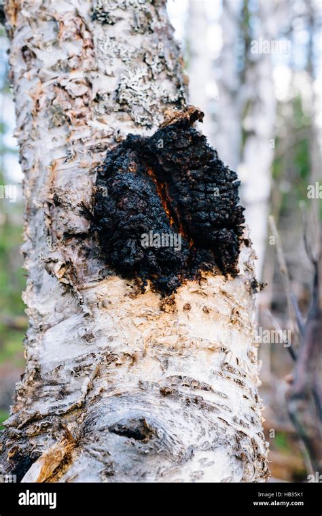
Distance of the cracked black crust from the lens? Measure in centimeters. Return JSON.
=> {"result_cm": 71.0}
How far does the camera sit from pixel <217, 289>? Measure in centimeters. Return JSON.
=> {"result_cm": 70.8}
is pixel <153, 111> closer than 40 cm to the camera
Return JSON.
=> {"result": false}
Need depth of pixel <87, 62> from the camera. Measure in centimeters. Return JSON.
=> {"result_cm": 77.4}
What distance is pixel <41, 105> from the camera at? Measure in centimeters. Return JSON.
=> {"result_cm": 77.4}
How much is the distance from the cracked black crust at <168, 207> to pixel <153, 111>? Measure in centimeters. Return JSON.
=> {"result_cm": 12.9}
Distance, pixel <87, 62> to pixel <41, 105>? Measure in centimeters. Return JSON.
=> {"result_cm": 7.3}
